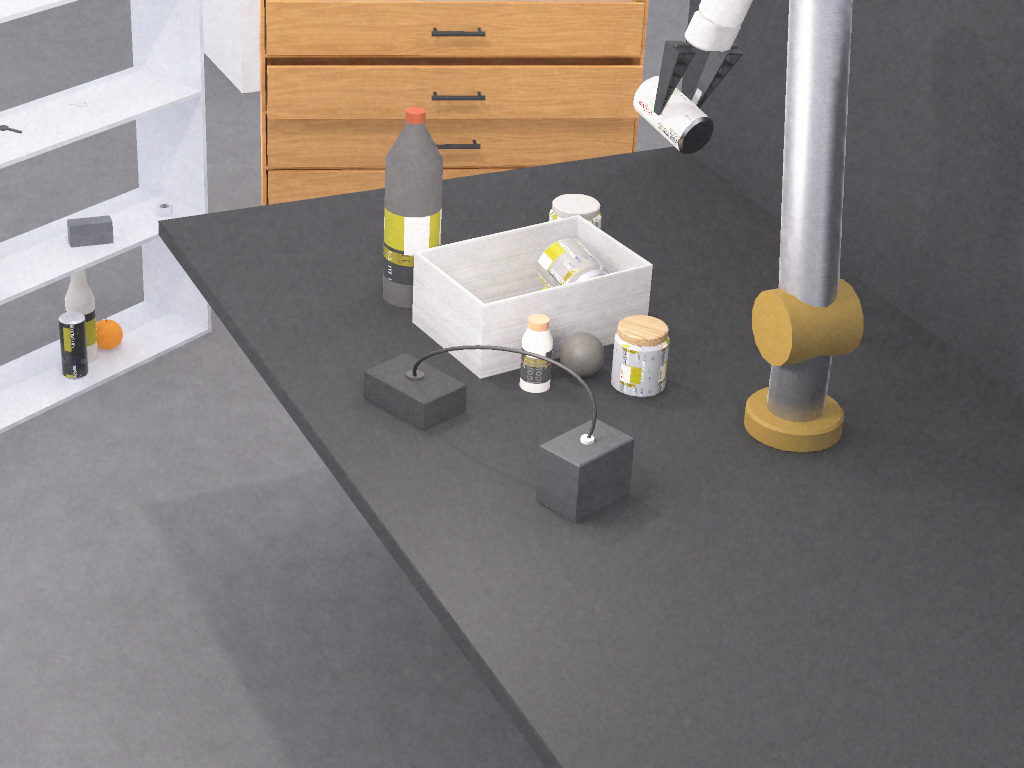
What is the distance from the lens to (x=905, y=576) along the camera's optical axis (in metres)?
2.52

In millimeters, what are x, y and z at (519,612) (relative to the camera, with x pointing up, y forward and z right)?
(-277, 2410, 9)

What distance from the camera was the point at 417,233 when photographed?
3.03m

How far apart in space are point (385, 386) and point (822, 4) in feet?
2.62

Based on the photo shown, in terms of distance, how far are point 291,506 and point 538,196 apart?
2.495ft

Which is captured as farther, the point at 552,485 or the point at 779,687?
the point at 552,485

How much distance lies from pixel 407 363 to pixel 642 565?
52.7 cm

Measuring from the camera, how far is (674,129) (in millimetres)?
2947

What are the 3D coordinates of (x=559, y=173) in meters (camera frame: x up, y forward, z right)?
(0.380, 3.585, 0.086)

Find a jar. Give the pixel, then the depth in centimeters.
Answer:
[640, 356], 284.4 centimeters

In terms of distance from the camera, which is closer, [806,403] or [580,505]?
[580,505]

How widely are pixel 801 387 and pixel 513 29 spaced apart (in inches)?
71.31

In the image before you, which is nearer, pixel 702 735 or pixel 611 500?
pixel 702 735

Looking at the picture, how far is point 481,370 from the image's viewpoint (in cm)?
290.4

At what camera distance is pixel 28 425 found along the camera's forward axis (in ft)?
12.89

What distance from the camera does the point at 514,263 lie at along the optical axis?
10.198 ft

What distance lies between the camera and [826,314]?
8.847ft

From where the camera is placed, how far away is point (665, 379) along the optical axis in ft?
9.51
